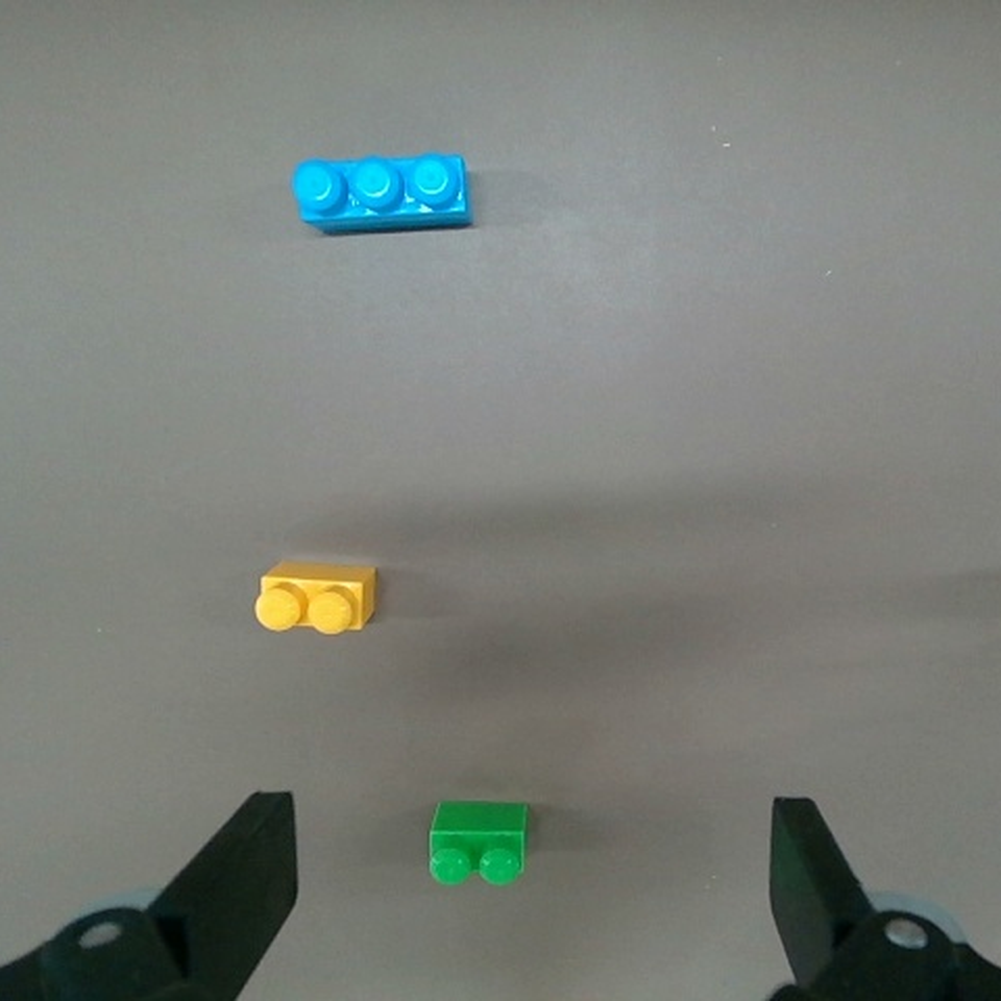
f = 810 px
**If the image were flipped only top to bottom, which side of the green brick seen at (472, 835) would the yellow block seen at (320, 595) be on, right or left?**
Left

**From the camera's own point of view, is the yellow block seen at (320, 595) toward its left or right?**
Left

